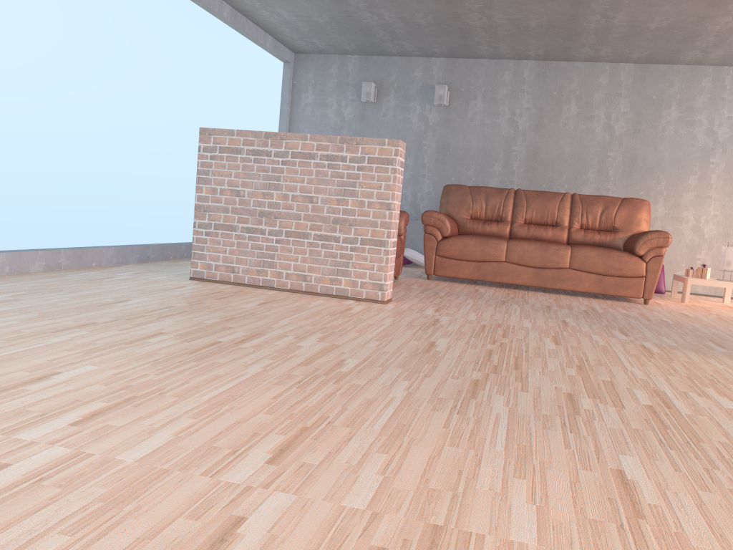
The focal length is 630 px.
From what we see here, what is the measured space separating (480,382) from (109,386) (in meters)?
1.26

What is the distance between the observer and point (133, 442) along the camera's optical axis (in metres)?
1.48

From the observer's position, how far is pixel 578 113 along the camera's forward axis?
23.5 ft

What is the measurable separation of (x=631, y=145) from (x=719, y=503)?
249 inches

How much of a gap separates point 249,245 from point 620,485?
324 cm

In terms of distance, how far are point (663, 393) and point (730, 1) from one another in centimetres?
401

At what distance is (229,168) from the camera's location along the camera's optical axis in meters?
4.33

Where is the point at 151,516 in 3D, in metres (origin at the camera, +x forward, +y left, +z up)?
(1.15, 0.39, -0.44)

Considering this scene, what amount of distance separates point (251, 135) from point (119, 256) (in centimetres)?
157

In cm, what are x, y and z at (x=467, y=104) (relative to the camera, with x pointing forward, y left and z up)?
(747, -119, 200)

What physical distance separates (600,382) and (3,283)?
3162 millimetres

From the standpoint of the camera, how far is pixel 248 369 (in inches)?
87.4

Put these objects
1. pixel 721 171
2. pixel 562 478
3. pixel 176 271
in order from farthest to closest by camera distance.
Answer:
pixel 721 171 > pixel 176 271 > pixel 562 478

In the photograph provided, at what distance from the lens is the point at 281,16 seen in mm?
6447

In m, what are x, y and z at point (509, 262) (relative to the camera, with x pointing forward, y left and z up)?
(5.79, -1.30, 0.11)

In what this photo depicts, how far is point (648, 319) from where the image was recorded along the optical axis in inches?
181

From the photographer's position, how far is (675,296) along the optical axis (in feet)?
21.3

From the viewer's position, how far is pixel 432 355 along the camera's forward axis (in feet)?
8.90

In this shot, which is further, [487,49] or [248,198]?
[487,49]

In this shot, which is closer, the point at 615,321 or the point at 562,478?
the point at 562,478

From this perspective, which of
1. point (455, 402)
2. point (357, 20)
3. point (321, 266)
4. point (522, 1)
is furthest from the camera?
point (357, 20)

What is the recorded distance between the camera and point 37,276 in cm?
395

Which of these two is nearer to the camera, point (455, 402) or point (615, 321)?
point (455, 402)
